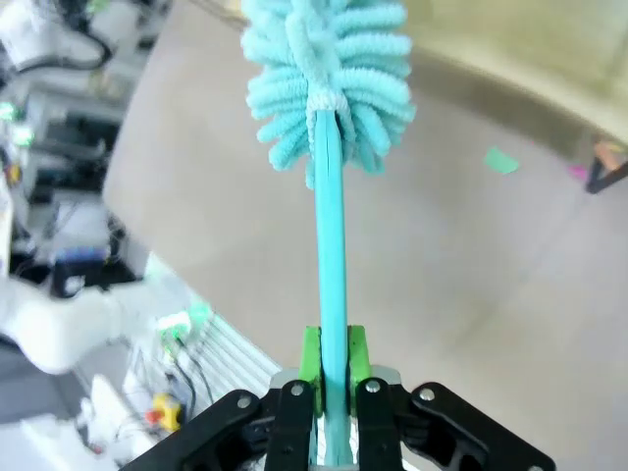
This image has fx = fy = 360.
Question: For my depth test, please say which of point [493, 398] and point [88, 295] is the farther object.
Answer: point [88, 295]

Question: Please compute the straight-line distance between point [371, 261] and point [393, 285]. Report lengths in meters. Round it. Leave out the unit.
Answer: 0.04

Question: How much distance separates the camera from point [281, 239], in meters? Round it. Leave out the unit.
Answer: 0.50

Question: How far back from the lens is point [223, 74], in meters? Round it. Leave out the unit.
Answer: 0.56

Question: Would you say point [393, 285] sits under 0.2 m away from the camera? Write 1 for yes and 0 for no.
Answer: 0

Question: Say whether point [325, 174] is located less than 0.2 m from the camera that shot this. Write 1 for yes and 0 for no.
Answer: 1

